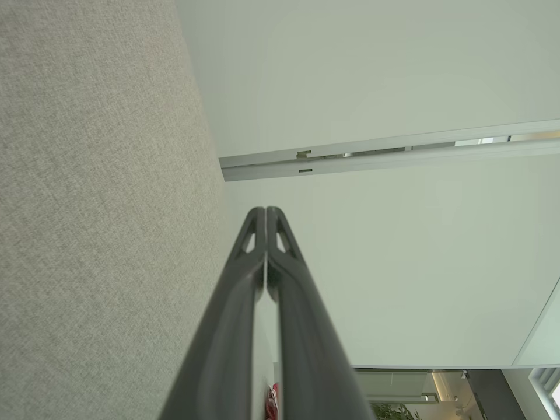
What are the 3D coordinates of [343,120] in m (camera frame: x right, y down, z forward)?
(0.152, -0.213, 0.674)

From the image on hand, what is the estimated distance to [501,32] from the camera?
1.852 feet

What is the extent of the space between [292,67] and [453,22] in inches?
12.82

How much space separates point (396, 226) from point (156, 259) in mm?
743

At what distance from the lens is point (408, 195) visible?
78.1cm

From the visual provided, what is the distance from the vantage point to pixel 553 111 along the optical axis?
25.31 inches

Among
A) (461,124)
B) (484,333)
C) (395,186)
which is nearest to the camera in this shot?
(461,124)

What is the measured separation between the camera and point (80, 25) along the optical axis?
17.4cm

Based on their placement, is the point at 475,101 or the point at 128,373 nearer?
the point at 128,373

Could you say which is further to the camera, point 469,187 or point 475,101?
point 469,187

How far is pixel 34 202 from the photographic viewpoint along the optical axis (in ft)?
0.457

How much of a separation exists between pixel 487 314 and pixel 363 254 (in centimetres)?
53.4

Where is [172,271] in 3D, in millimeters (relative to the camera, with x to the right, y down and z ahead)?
(-102, 59, 266)

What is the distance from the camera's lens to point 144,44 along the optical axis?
0.249 metres

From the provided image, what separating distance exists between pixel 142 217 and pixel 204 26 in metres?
0.529

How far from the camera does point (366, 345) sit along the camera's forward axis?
1163 millimetres

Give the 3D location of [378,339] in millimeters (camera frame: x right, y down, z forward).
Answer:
(383, 500, 1134)

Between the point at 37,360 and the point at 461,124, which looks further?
the point at 461,124

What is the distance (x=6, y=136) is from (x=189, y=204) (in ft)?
0.621

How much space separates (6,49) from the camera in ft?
0.411

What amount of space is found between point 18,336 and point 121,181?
115 mm

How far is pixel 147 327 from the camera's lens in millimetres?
225

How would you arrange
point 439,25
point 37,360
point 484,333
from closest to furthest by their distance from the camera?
point 37,360, point 439,25, point 484,333
